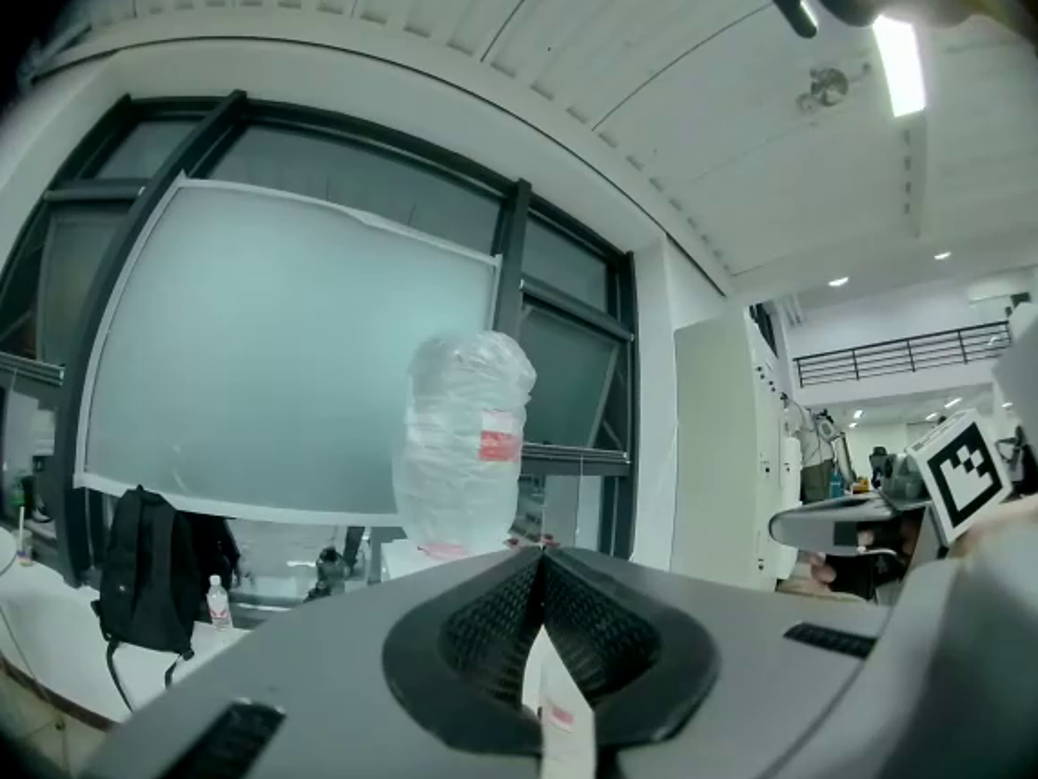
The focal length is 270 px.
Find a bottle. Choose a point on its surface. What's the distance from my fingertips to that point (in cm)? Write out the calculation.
Where the fingertips would meet: at (555, 536), depth: about 11.0 cm
Bottle: at (465, 443), depth: about 48.7 cm
Forward = object depth - fingertip depth = 48.7 - 11.0 = 37.7 cm
Right of the fingertips: about -13.6 cm
Down from the fingertips: about 0.8 cm
Total distance = sqrt(forward^2 + right^2 + down^2) = sqrt(37.7^2 + (-13.6)^2 + 0.8^2) = 40.1 cm
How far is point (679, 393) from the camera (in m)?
1.420
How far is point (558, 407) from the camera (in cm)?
143.9
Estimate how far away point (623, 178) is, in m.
1.353
